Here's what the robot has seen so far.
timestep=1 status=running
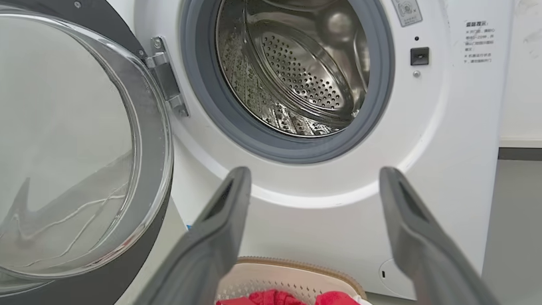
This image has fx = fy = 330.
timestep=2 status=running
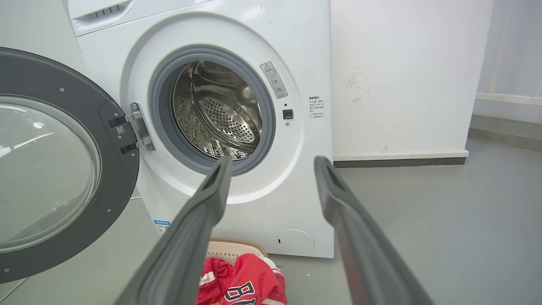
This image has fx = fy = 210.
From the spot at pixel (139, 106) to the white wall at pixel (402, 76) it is 40 inches.
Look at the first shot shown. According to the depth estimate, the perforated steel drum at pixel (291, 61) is 34 inches from the camera.
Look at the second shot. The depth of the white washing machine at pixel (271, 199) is 23 inches.
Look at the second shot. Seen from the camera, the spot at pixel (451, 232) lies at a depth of 27 inches.
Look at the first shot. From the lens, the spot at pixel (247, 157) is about 24 inches away.
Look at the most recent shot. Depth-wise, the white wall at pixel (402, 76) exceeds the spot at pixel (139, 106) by 14 inches.
